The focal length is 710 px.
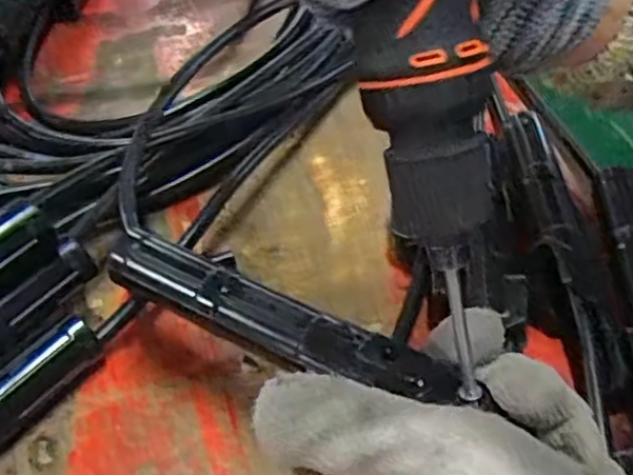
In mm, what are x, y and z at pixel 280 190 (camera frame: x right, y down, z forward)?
(-23, -30, 455)

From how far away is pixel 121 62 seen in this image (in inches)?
22.29

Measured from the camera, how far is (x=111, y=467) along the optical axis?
32.6 centimetres

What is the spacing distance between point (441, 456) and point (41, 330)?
216mm

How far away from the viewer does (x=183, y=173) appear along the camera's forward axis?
43.9 centimetres

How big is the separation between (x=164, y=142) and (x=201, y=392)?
15.1 cm

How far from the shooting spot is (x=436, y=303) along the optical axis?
0.372 m

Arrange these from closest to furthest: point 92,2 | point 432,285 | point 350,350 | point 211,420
1. point 350,350
2. point 211,420
3. point 432,285
4. point 92,2

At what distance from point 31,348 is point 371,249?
18.9 cm

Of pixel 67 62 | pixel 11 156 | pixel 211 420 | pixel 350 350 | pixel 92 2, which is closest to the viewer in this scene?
pixel 350 350

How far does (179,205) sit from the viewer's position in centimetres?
44.5

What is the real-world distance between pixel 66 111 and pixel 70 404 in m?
0.268

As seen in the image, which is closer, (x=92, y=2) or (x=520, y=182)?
(x=520, y=182)

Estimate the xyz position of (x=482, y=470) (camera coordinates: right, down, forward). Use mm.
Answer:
(50, 71, 213)

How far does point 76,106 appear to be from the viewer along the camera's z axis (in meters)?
0.544

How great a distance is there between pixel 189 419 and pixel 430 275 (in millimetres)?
146

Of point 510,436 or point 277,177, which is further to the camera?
point 277,177

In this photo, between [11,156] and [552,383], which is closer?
[552,383]

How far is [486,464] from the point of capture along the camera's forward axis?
21.4 centimetres

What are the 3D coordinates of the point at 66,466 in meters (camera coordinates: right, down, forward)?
(-0.114, 0.105, 0.329)

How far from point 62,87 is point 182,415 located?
311 millimetres

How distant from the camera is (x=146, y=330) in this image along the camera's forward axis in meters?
0.377

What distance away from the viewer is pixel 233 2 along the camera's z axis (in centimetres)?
63.0
